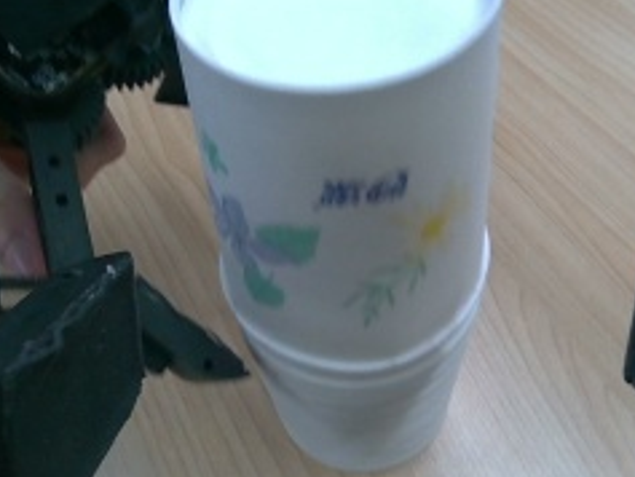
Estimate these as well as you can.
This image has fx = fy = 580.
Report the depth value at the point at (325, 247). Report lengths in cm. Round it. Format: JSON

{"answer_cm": 11}

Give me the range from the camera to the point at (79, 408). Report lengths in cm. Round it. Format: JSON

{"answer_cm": 8}

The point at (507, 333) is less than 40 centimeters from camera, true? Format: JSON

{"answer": true}

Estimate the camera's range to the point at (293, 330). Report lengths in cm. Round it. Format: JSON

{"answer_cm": 13}

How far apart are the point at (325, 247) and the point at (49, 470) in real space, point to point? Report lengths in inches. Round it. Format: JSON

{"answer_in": 2}

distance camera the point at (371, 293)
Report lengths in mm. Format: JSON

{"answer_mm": 119}

